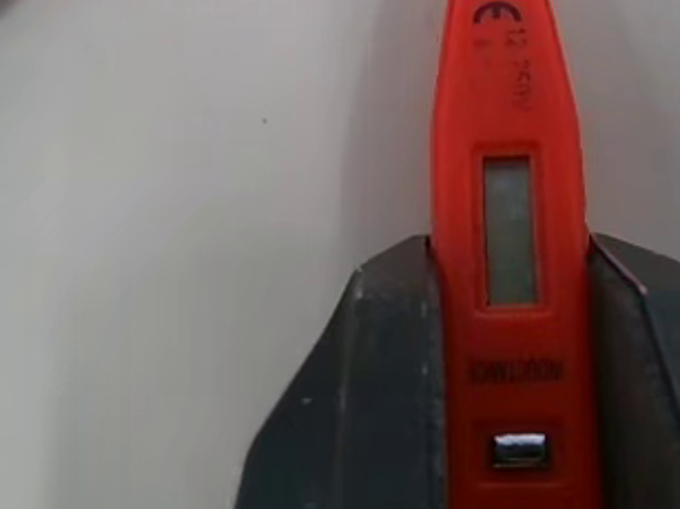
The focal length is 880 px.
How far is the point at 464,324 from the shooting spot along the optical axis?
0.281ft

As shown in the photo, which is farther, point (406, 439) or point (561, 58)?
point (561, 58)

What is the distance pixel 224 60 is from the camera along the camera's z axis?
0.11 meters

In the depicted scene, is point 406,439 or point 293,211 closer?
point 406,439

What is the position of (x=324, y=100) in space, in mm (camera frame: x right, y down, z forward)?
(-2, -19, 107)

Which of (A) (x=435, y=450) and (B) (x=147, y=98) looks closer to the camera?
(A) (x=435, y=450)

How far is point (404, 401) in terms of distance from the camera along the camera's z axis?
2.62 inches

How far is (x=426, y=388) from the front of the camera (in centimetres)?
6.7

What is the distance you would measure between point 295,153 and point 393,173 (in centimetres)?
1.2

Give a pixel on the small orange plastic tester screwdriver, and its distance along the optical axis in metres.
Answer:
(510, 244), 0.088 metres

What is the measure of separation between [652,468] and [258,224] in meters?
0.06

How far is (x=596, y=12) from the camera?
105 millimetres

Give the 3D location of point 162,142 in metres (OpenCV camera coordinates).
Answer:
(-0.021, -0.014, 0.109)

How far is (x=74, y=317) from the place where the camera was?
0.343ft

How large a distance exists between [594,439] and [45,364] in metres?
0.06

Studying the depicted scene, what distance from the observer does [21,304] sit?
4.15 inches

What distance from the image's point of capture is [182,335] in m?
0.10

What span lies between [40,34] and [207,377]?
50 millimetres
